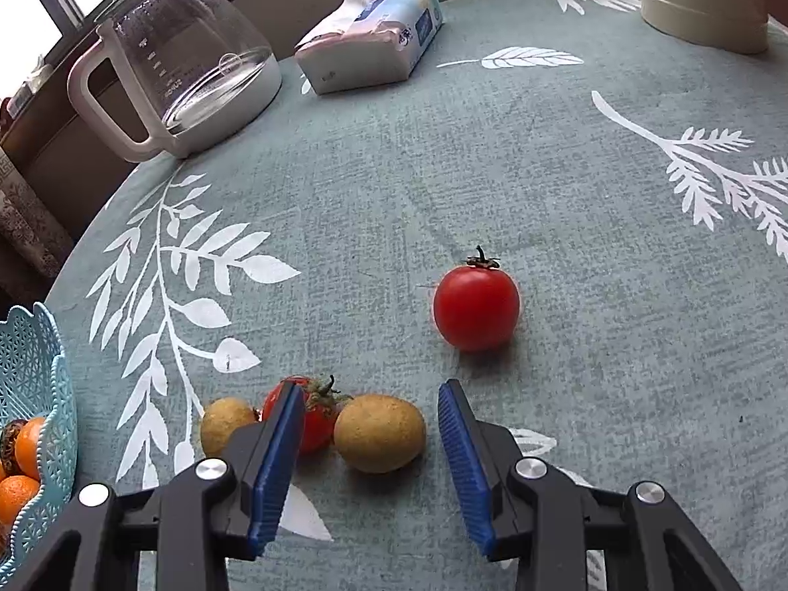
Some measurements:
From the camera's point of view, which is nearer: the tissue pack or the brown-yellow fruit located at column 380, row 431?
The brown-yellow fruit.

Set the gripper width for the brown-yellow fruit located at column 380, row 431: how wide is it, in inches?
1.1 inches.

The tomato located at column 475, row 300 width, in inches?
1.1 inches.

